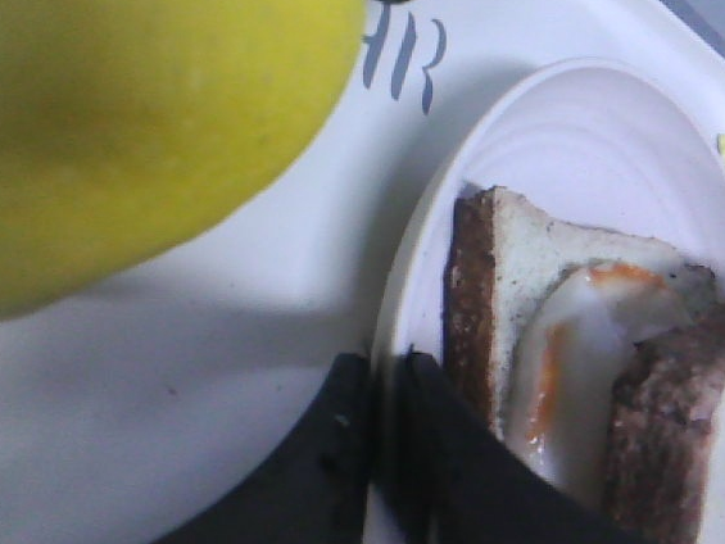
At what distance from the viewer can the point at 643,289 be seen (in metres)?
0.172

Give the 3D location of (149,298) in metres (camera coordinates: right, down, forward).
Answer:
(-0.040, 0.005, 0.120)

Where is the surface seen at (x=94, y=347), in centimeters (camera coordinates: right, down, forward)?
(-4.7, 1.3, 11.2)

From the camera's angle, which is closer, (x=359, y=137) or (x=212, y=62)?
(x=212, y=62)

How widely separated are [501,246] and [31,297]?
0.322ft

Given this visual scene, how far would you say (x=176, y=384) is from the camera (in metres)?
0.122

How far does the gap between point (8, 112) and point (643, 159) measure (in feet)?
0.641

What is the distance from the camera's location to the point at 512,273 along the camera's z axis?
0.148 m

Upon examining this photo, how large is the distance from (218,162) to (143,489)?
71mm

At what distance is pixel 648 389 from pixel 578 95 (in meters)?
0.084

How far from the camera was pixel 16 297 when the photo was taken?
78mm

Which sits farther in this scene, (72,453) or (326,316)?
(326,316)

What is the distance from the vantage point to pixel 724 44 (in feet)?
1.227

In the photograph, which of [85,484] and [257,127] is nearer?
[257,127]

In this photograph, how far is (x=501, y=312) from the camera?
0.472 ft

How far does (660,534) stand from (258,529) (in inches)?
4.22

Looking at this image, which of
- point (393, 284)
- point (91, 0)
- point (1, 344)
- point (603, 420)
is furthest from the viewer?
point (603, 420)

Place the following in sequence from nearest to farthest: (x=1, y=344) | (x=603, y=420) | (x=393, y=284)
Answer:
(x=1, y=344), (x=393, y=284), (x=603, y=420)

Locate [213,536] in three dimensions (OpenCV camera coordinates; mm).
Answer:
(-15, 26, 65)

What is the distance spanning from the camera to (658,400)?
0.468 feet

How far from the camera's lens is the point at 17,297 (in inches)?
3.07

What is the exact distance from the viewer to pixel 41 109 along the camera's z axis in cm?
6.2

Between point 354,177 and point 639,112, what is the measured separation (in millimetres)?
99
